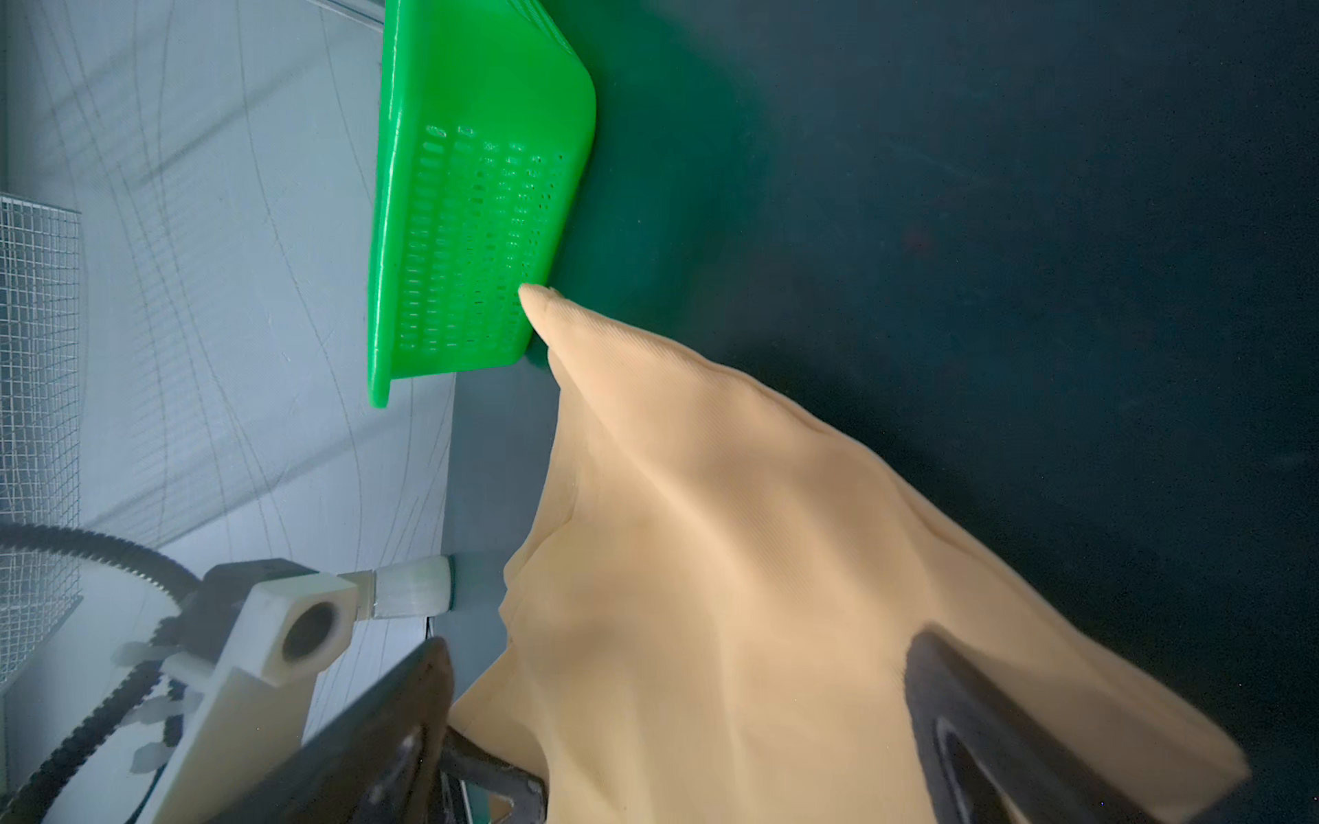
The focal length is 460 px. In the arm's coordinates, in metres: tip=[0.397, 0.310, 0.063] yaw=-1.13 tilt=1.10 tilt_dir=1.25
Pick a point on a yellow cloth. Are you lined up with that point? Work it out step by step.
Yellow cloth: pixel (730, 573)
Going straight down, the gripper lands at: (789, 632)
Error right in the image ≈ -0.014 m
Error up in the image ≈ 0.012 m
Image right, in the arm's axes = (cos(yaw), sin(yaw)) = (cos(-1.13), sin(-1.13)) = (0.427, -0.904)
Image up, in the arm's axes = (-sin(yaw), cos(yaw)) = (0.904, 0.427)
Move = error right · image right + error up · image up = -0.014 · (0.427, -0.904) + 0.012 · (0.904, 0.427) = (0.005, 0.018) m
New position = tip + move = (0.397, 0.310) + (0.005, 0.018) = (0.402, 0.328) m
Length of the move = √(0.005² + 0.018²) = 0.019 m
Lined up (within 0.02 m)? 0.019 < 0.02, so yes
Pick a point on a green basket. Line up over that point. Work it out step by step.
Green basket: pixel (488, 93)
Going straight down, the gripper lands at: (789, 632)
Error right in the image ≈ -0.119 m
Error up in the image ≈ 0.205 m
Image right, in the arm's axes = (cos(yaw), sin(yaw)) = (cos(-1.13), sin(-1.13)) = (0.427, -0.904)
Image up, in the arm's axes = (-sin(yaw), cos(yaw)) = (0.904, 0.427)
Move = error right · image right + error up · image up = -0.119 · (0.427, -0.904) + 0.205 · (0.904, 0.427) = (0.135, 0.195) m
New position = tip + move = (0.397, 0.310) + (0.135, 0.195) = (0.532, 0.505) m
Length of the move = √(0.135² + 0.195²) = 0.237 m
Lined up before moving (within 0.02 m)? 0.237 ≥ 0.02, so no
